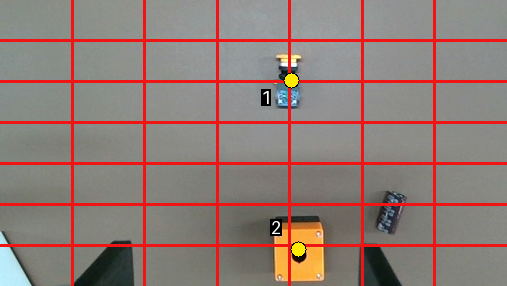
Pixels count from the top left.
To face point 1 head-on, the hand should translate 1.5 inches right and 2.3 inches up.
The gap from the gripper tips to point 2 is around 16.9 inches.
